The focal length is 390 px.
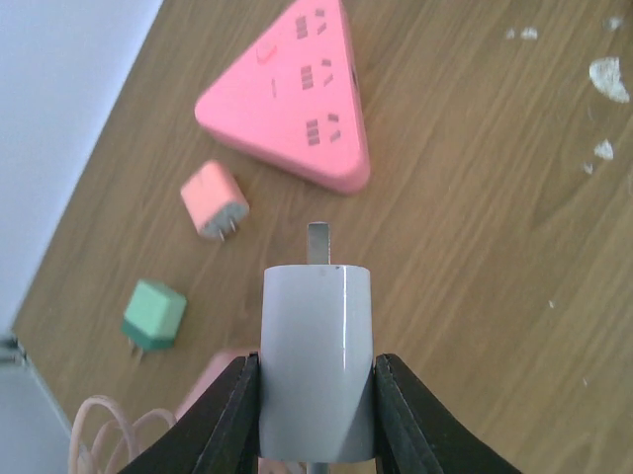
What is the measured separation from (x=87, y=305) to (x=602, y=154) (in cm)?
43.4

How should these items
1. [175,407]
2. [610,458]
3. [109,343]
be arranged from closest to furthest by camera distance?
[610,458]
[175,407]
[109,343]

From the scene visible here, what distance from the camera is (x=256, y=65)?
27.2 centimetres

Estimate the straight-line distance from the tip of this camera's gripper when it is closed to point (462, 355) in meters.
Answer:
0.143

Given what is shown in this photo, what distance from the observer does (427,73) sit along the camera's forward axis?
25.2cm

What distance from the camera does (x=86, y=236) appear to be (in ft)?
1.339

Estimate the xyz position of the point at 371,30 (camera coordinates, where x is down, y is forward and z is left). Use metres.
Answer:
(-0.154, 0.280, -0.041)

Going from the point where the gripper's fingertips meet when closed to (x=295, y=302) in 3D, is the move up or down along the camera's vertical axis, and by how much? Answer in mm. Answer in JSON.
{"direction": "up", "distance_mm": 20}

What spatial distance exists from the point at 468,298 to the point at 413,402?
16.2 cm

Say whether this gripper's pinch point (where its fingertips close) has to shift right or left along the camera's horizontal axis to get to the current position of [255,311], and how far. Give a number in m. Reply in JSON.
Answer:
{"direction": "left", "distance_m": 0.044}

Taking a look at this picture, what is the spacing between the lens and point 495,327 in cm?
20.6

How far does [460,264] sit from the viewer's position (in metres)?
0.220

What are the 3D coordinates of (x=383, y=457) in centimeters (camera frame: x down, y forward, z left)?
(4.8, 8.5, -1.5)

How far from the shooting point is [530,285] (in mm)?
201

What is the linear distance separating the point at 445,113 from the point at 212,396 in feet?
0.740

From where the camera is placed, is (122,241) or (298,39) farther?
(122,241)

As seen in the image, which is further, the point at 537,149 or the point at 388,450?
the point at 537,149

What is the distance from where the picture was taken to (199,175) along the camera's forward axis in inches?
11.78

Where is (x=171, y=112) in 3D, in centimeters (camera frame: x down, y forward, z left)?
(-12.6, 37.7, 14.0)

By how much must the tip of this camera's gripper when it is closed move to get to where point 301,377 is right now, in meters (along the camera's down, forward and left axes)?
(-0.005, -0.012, 0.004)

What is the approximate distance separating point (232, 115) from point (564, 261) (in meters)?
0.221

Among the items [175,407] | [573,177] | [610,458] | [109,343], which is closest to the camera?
[610,458]

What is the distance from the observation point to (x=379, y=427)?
86mm

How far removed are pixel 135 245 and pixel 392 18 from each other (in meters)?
0.291

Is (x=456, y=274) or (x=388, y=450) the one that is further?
(x=456, y=274)

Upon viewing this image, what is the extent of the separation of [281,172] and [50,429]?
0.358 metres

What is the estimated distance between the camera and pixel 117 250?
14.87 inches
